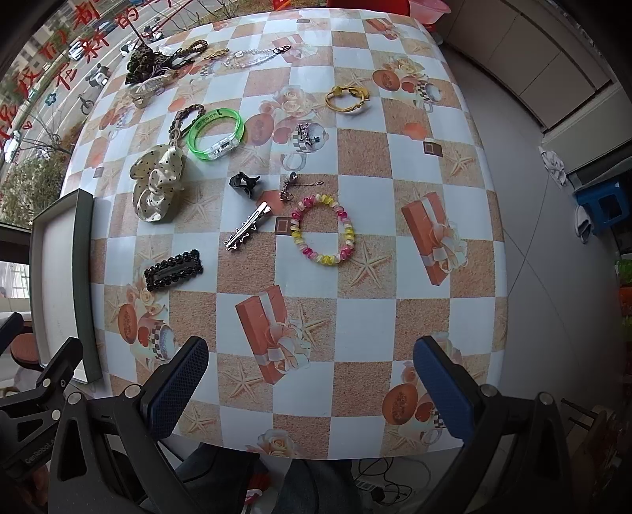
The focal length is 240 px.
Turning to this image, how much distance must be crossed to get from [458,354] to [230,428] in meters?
0.284

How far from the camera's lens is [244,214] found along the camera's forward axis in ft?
0.848

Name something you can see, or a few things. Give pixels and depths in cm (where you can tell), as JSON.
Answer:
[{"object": "toothed metal clip", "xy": [245, 229], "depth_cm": 24.9}, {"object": "pink-and-yellow coil bracelet", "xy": [322, 229]}, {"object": "checked tablecloth", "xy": [367, 328], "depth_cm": 24.4}]

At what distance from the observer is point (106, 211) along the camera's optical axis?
0.878ft

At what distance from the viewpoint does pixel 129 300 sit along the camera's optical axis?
0.840ft

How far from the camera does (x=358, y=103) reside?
0.254 metres

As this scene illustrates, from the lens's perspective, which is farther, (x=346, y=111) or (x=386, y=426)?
(x=346, y=111)

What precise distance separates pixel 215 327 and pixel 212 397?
88 mm

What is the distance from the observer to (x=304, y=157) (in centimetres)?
26.2

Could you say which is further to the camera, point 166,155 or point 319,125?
point 319,125

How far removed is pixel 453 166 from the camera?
24.9 centimetres

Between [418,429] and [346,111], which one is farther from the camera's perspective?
[346,111]

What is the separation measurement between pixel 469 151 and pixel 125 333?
20.76 inches

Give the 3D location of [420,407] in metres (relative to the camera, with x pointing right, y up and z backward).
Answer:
(0.129, -0.160, -0.229)

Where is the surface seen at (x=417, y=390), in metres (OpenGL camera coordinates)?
(0.123, -0.137, -0.232)

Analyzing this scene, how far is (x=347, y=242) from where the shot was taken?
0.246 m

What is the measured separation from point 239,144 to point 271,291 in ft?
0.615

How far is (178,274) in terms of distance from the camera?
0.249 meters
